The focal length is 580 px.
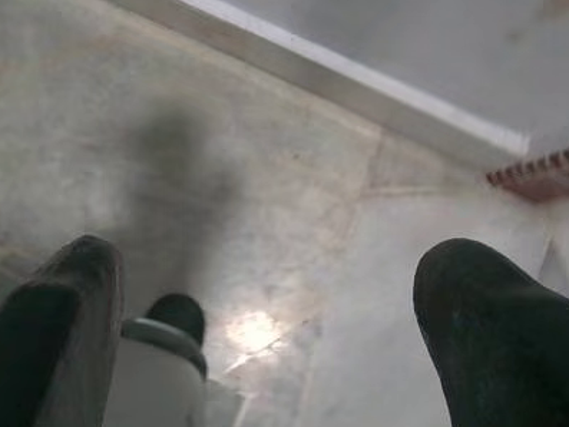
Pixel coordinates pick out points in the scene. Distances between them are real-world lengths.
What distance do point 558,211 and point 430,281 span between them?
24.48 inches

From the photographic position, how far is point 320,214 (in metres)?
0.637

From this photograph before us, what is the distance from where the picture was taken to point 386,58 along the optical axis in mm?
514

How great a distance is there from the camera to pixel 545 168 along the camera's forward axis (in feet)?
1.836

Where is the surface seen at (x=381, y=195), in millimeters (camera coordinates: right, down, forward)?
(105, -19, 645)

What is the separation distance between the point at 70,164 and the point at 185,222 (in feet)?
0.456

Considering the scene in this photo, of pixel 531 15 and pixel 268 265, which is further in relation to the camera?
pixel 268 265

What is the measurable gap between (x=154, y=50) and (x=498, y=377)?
594mm

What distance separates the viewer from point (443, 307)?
0.305 feet

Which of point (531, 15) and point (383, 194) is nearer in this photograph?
point (531, 15)

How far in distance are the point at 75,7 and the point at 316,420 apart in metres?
0.517

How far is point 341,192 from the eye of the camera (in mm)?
640

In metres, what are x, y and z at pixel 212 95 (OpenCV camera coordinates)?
(-0.077, -0.126, 0.618)

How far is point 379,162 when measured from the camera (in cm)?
64.6

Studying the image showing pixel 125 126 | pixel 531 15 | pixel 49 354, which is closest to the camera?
pixel 49 354

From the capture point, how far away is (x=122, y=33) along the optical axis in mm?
608

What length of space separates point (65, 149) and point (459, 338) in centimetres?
58.6

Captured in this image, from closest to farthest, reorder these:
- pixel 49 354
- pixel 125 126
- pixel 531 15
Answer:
pixel 49 354
pixel 531 15
pixel 125 126

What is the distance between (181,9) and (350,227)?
28.5 cm

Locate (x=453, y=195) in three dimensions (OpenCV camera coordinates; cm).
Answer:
(18.3, -1.9, 65.2)

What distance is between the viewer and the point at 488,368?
0.253 ft

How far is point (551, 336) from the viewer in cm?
7.1
